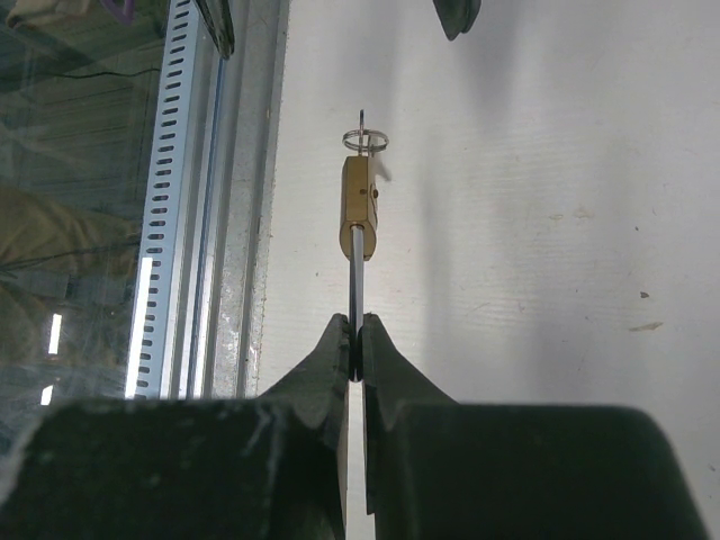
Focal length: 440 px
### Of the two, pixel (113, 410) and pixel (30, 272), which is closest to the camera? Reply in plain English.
Pixel (113, 410) is nearer.

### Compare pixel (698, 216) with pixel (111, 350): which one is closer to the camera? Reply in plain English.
The nearer one is pixel (698, 216).

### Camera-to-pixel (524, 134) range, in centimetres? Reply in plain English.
It's 25.7 cm away.

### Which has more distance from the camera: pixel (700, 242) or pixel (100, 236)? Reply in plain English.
The more distant is pixel (100, 236).

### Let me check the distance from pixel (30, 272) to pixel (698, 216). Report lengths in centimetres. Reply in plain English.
Best guess: 52.6 cm.

